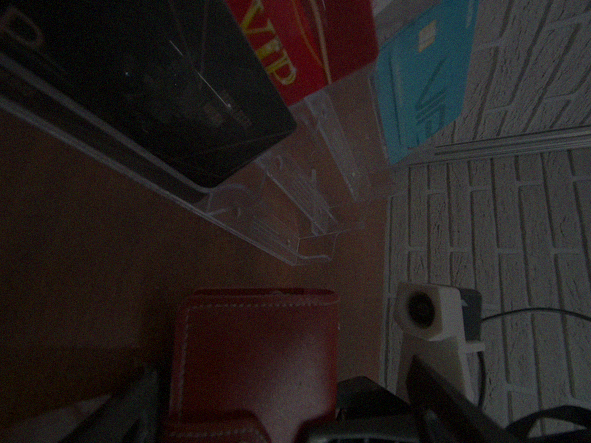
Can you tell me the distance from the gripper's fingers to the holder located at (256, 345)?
0.6in
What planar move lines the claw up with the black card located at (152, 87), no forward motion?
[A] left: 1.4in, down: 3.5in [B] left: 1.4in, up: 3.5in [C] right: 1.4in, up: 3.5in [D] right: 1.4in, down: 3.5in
[B]
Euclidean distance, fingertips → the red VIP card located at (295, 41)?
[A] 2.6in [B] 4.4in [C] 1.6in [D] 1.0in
[B]
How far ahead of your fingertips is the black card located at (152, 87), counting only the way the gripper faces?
0.6in
